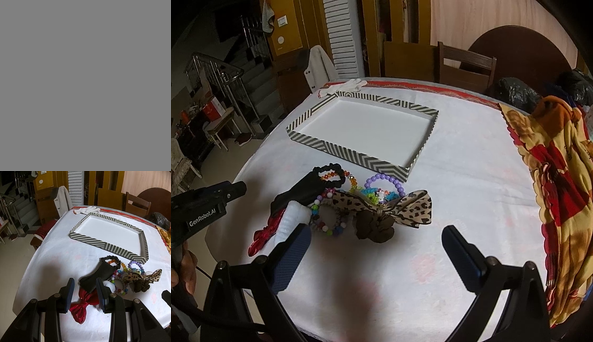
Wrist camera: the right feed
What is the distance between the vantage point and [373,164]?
28.5cm

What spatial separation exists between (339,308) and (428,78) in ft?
3.819

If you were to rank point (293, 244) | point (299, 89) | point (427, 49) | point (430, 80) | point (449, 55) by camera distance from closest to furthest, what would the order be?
point (293, 244)
point (449, 55)
point (427, 49)
point (430, 80)
point (299, 89)

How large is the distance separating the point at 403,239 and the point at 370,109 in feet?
1.185

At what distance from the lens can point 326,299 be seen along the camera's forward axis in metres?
0.182

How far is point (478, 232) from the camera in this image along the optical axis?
0.222 m

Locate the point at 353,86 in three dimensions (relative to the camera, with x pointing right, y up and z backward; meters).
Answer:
(-0.080, 0.364, -0.548)

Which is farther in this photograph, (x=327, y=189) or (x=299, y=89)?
(x=299, y=89)

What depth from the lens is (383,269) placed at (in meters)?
0.208

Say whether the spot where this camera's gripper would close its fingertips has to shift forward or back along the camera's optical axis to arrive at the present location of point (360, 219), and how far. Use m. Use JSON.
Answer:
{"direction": "forward", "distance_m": 0.100}

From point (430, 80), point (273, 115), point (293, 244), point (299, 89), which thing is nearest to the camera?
point (293, 244)

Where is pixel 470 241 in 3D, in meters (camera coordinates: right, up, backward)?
(0.157, -0.101, -0.216)

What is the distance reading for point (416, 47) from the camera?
0.724m

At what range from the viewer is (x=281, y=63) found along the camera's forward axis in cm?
81.9

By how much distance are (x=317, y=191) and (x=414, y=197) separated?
0.161 metres

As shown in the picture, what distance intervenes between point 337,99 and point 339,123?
0.148m

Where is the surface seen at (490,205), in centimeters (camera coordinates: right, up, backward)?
(22.2, -4.8, -24.7)

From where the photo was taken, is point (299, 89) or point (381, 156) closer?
point (381, 156)

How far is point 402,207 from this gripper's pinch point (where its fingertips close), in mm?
82

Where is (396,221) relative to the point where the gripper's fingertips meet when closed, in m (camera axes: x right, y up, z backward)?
(0.032, -0.025, -0.103)

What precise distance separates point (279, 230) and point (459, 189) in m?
0.318

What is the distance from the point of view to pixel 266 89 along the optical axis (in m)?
1.900

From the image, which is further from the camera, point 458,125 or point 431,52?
point 431,52

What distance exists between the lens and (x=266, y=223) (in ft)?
0.839

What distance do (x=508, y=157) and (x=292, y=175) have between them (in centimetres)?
53.0

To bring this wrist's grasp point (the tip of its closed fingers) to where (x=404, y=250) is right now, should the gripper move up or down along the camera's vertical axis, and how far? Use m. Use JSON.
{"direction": "down", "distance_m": 0.069}

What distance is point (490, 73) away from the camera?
2.123 feet
